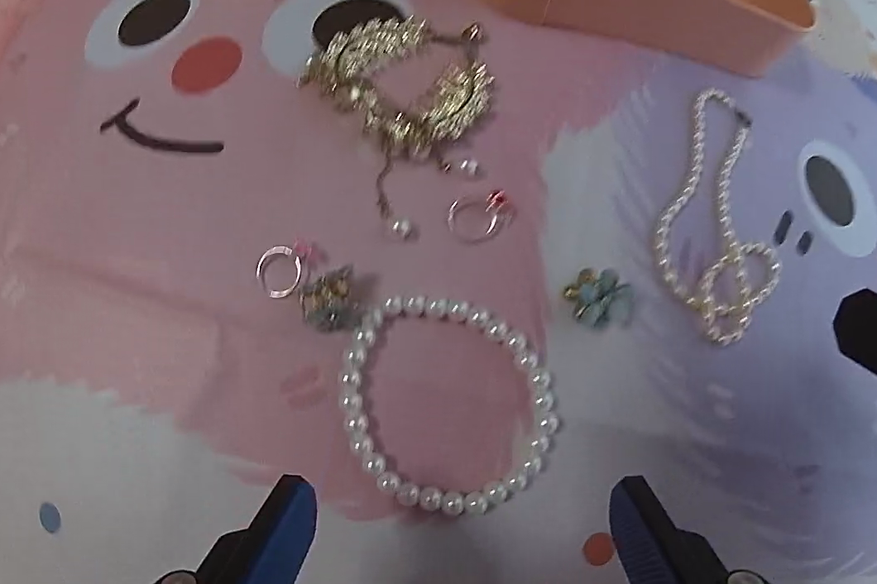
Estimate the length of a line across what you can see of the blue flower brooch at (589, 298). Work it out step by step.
Real size ≈ 2.5 cm
Edge pixels: (562, 297), (631, 300)
Size in the image = √((631 - 562)² + (300 - 297)²) = 69 px
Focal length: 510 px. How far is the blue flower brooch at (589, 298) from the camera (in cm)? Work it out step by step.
Depth = focal length · real size / size in the image = 510 · 2.5 / 69 = 18.5 cm
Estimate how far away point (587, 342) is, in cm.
17.8
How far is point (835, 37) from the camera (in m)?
0.240
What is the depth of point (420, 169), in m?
0.182
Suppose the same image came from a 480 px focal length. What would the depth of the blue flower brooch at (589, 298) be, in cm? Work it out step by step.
Depth = focal length · real size / size in the image = 480 · 2.5 / 69 = 17.4 cm
